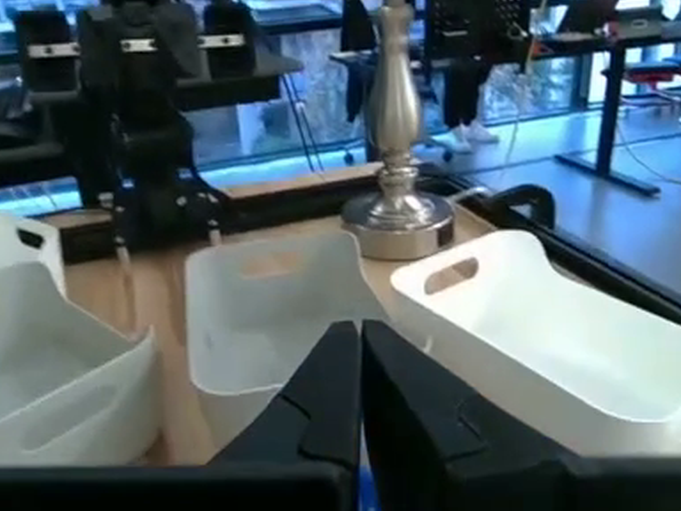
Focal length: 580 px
Check which of the spot at 532,353 and the spot at 674,149 is farther from the camera.
Answer:
spot at 674,149
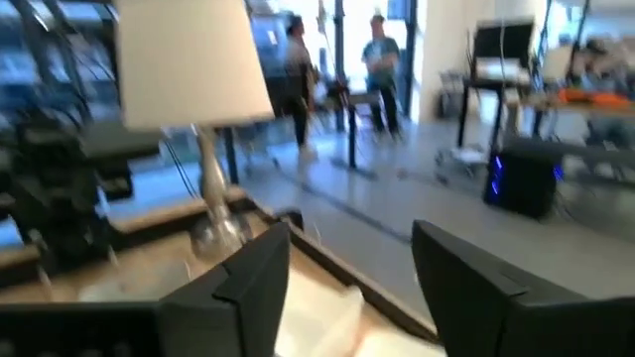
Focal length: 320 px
Check which of the spot at 532,217 and the spot at 586,252 is farther from the camera.
Answer:
spot at 532,217
